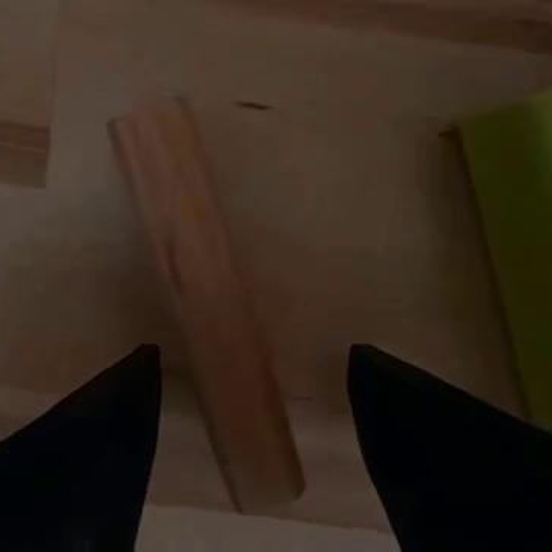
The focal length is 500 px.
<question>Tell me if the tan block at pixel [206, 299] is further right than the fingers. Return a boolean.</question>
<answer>false</answer>
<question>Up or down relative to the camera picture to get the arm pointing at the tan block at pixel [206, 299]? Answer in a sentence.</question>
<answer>It has to go up to point at the tan block at pixel [206, 299].</answer>
